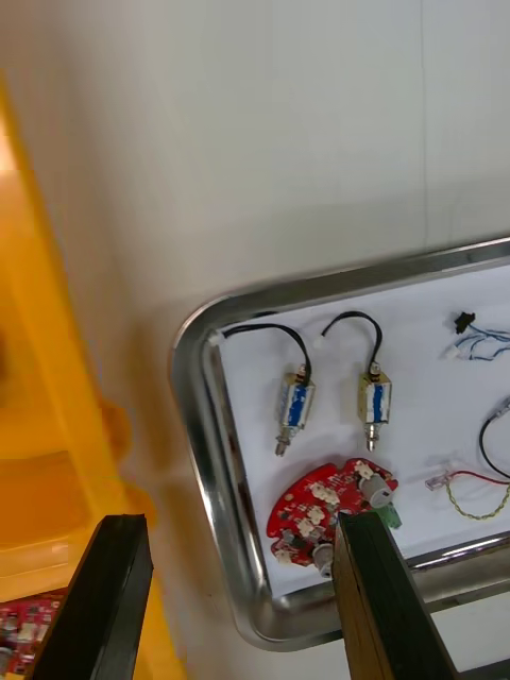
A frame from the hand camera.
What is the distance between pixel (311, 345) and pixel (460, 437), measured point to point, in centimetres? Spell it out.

thirteen centimetres

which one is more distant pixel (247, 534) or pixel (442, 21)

pixel (247, 534)

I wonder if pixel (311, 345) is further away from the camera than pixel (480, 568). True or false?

false

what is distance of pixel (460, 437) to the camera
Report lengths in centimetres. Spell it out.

twenty-eight centimetres

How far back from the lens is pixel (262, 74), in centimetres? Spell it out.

twenty centimetres

